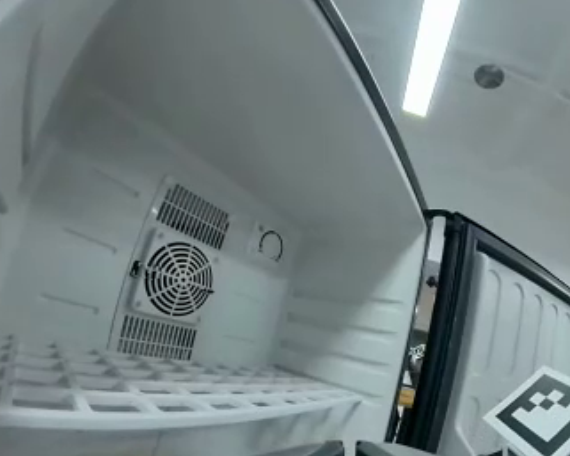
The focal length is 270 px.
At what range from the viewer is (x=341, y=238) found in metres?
0.373

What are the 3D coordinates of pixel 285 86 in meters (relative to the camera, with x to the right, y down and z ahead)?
(-0.003, -0.101, 0.193)

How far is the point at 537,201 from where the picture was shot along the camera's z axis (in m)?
2.288

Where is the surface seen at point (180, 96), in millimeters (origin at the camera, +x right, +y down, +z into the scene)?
(-85, -107, 217)

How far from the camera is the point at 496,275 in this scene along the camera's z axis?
0.287 m

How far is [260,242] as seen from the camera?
379mm

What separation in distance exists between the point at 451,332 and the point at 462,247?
0.350 feet

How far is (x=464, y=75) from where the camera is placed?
1.904 meters

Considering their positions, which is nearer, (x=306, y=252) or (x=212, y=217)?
(x=212, y=217)

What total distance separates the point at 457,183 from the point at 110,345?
3208 mm

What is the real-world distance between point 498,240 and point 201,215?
381 mm

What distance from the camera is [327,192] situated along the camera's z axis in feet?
1.001

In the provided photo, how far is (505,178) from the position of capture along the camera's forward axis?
2.460 metres

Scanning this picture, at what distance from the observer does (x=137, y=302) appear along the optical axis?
0.827 feet

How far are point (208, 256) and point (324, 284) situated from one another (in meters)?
0.157

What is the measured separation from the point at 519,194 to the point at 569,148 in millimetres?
754

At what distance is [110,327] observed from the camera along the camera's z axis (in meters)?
0.233

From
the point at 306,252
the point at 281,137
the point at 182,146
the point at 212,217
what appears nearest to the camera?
the point at 281,137

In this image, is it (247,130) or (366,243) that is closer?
(247,130)

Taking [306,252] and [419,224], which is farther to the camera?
[306,252]

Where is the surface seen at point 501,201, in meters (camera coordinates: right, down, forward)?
(2.326, -0.439, 2.430)

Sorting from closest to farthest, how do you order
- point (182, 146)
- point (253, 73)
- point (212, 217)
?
point (253, 73) → point (182, 146) → point (212, 217)

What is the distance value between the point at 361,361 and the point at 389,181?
0.208 m
